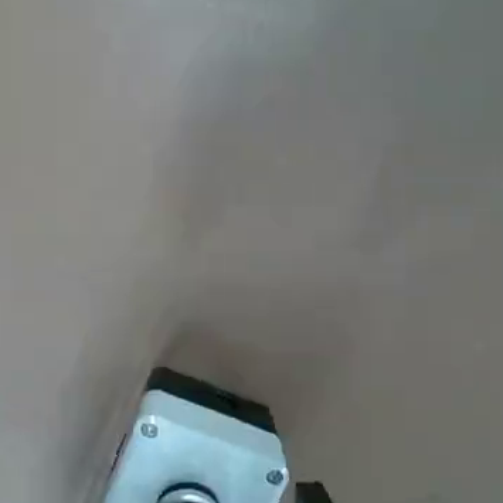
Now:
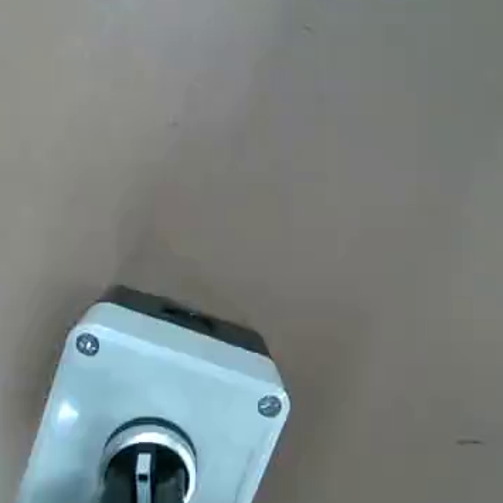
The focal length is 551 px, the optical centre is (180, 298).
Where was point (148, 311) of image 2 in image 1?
[188, 396]
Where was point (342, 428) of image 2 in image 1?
[331, 480]
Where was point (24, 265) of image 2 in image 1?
[91, 348]
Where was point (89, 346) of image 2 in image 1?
[150, 431]
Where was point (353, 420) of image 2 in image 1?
[340, 474]
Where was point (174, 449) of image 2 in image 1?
out of view
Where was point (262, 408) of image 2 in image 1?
[269, 478]
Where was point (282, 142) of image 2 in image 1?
[292, 265]
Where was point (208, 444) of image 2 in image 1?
out of view
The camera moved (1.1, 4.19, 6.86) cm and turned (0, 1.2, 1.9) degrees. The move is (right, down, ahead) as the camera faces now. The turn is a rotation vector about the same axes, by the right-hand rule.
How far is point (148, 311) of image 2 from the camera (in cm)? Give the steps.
Same point in image 1: (188, 396)
Lens distortion: small
With the camera's turn undone = (188, 396) rotated by (0, -1.2, -1.9) degrees = (180, 396)
Disparity in y = 396 - 311 = 85 px
Pixels from centre = 396 - 298 = 98 px
Depth = (focal length · move down - pixels from centre · move ahead) / disparity = (551 · 4.19 - 98 · 6.86) / 85 = (2308.69 - 672.28) / 85 = 1636.41 / 85 = 19.3 cm
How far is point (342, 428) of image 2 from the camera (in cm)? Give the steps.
Same point in image 1: (331, 480)
Lens distortion: small
With the camera's turn undone = (331, 480) rotated by (0, -1.2, -1.9) degrees = (325, 474)
Disparity in y = 474 - 428 = 46 px
Pixels from centre = 474 - 298 = 176 px
Depth = (focal length · move down - pixels from centre · move ahead) / disparity = (551 · 4.19 - 176 · 6.86) / 46 = (2308.69 - 1207.36) / 46 = 1101.33 / 46 = 23.9 cm
